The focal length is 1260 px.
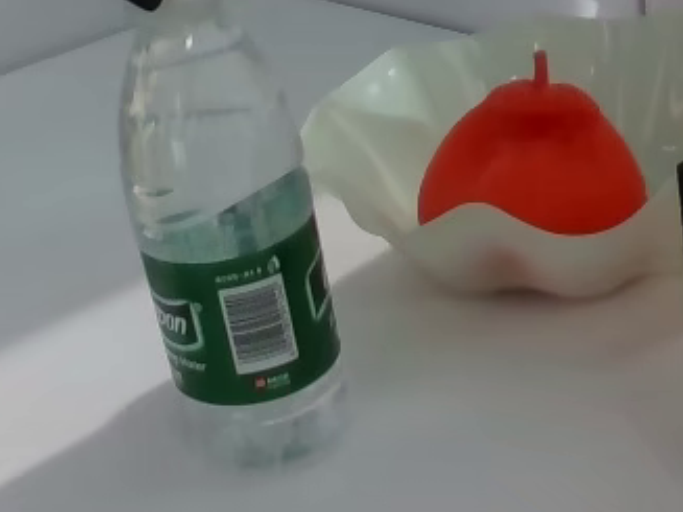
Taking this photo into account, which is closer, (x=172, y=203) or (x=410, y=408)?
(x=172, y=203)

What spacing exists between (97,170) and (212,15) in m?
0.34

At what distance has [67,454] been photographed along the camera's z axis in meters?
0.46

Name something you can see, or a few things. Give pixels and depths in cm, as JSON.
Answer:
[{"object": "fruit plate", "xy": [681, 74], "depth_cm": 59.3}, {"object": "bottle", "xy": [237, 281], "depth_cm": 39.2}]

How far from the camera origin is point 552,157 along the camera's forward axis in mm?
486

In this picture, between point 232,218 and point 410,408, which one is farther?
point 410,408

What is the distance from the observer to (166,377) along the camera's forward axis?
0.50 m

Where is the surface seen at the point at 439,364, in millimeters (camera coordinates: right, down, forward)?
(36, 40, 475)

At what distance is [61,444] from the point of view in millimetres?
468

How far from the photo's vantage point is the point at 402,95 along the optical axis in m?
0.60

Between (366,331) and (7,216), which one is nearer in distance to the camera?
(366,331)

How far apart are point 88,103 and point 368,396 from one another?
422 millimetres

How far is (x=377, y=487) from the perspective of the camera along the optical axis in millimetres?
416

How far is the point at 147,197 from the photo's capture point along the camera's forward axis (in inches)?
15.32

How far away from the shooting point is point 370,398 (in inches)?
18.19

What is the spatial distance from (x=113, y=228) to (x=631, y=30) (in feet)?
0.89

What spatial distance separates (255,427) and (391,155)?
0.20 m

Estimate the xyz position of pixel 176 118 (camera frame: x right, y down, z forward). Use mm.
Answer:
(-50, -42, 382)
